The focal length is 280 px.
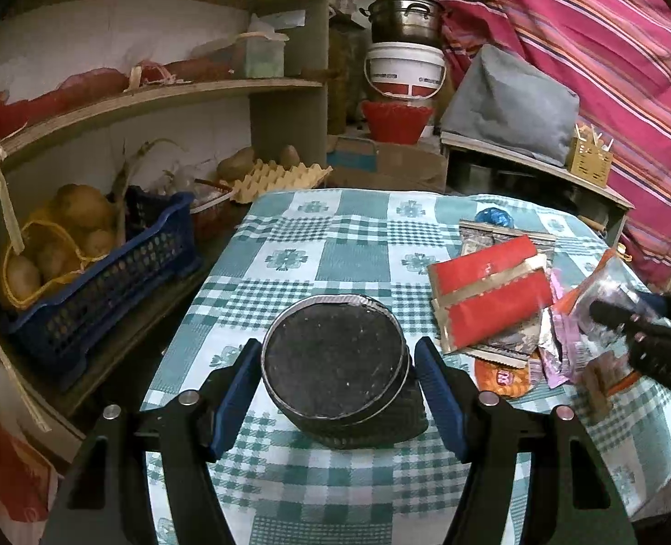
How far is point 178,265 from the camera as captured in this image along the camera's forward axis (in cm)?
40.2

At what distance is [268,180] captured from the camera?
0.698 meters

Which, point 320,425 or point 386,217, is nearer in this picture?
point 320,425

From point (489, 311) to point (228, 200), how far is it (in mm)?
477

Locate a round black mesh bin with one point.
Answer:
(338, 370)

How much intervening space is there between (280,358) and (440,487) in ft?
0.437

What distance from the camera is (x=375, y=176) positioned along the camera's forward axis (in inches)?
30.82

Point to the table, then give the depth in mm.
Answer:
(352, 498), 126 mm

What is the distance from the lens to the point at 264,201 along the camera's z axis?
0.456 meters

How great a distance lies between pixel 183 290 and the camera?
15.94 inches

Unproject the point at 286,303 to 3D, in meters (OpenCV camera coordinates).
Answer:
(-0.046, 0.029, 0.265)

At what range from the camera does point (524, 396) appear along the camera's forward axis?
0.172m

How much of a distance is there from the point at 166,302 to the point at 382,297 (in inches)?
12.53

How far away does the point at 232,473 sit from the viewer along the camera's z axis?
0.133 m

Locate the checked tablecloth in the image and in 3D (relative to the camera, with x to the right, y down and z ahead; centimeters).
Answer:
[338, 265], at (0.3, -0.8, 31.5)

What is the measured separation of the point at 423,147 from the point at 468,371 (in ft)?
2.355

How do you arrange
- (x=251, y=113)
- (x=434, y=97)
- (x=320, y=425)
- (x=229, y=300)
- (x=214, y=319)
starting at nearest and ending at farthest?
(x=320, y=425) → (x=214, y=319) → (x=229, y=300) → (x=251, y=113) → (x=434, y=97)

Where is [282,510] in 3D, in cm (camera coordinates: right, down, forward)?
(-3.1, 13.8, 11.7)

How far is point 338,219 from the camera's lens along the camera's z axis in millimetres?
402

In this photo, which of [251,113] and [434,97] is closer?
[251,113]
